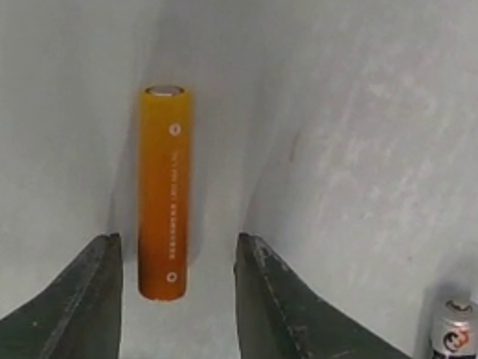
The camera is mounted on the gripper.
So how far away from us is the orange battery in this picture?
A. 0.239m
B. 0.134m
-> B. 0.134m
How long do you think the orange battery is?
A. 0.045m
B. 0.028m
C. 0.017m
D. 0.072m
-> A. 0.045m
